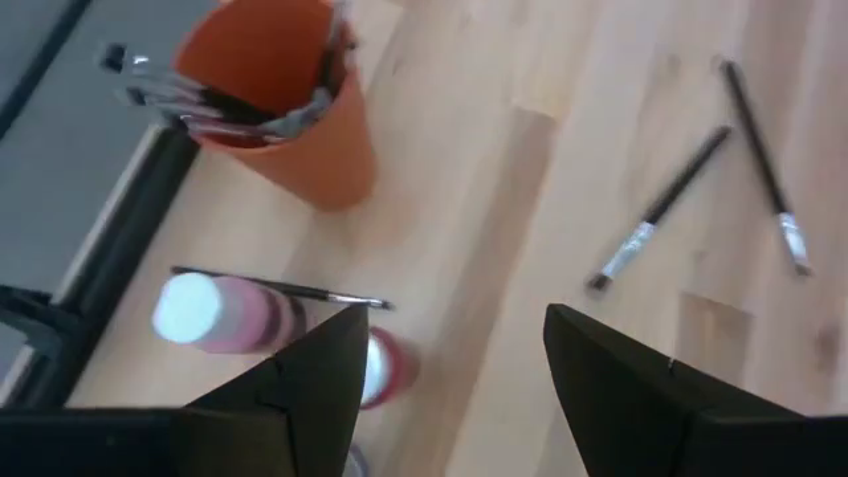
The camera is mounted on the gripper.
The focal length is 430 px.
If the pink bottle at (217, 314) and the red bottle at (386, 369) were packed into a tray keeping their left-to-right order from the photo, which end would the red bottle at (386, 369) go in, right or left? Answer: Right.
Counting objects from the left edge of the photo, would the pink bottle at (217, 314) be counted before the red bottle at (386, 369)? Answer: Yes.
